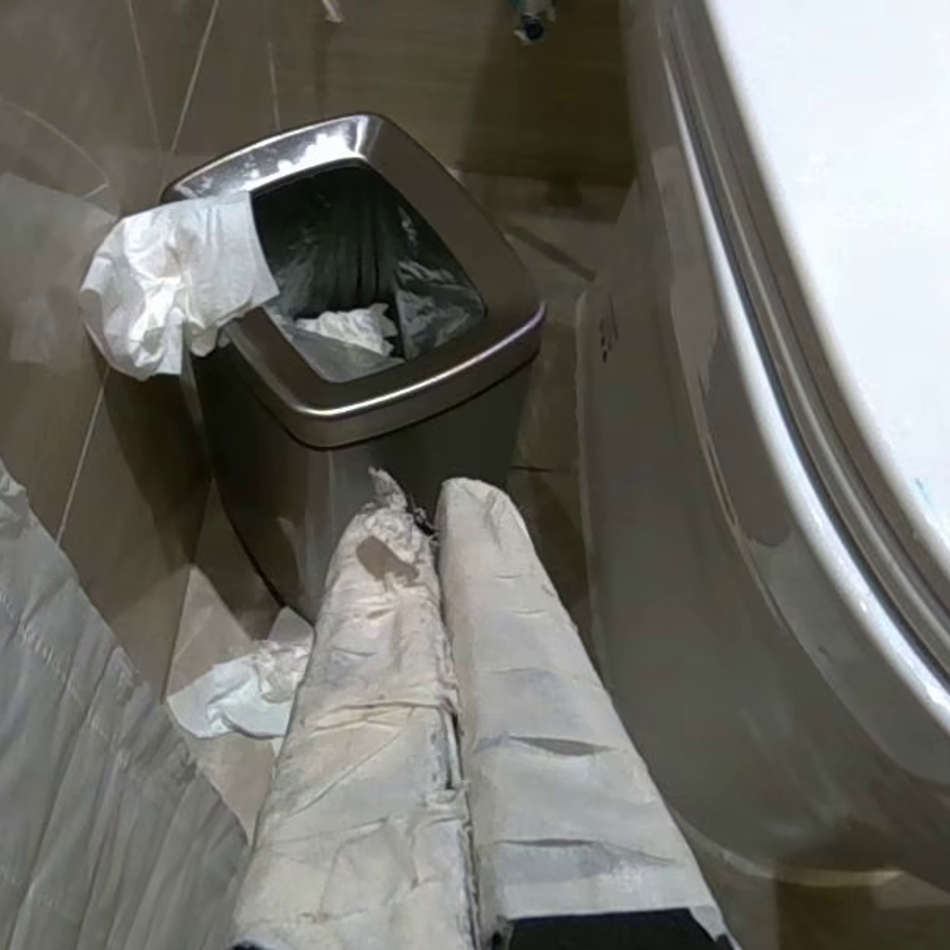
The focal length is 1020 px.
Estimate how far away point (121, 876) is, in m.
0.348
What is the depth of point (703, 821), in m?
0.721
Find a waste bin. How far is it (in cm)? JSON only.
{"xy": [326, 411], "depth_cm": 56.8}
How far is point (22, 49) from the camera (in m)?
0.447
